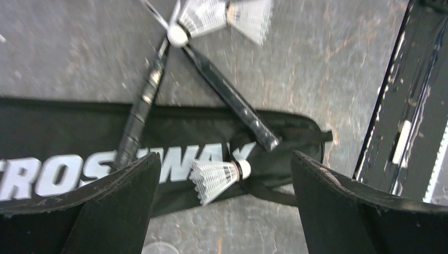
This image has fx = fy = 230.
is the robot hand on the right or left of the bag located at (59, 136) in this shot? right
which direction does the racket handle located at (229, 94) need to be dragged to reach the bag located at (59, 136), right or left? left
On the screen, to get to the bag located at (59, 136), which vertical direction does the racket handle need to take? down
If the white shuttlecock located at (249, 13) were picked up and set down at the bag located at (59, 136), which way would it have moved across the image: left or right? left
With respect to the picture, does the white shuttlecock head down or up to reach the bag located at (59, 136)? down
